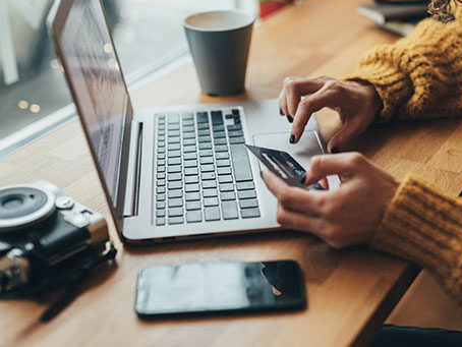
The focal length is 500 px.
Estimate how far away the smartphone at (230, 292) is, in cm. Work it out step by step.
Edge pixels: (135, 293), (304, 284)
True size across the view: about 18.3 cm
Size in the image = sqrt((304 - 135)^2 + (293 - 284)^2) = 169 px
Distance from the camera = focal length * true size / size in the image = 500 * 18.3 / 169 = 54.1 cm
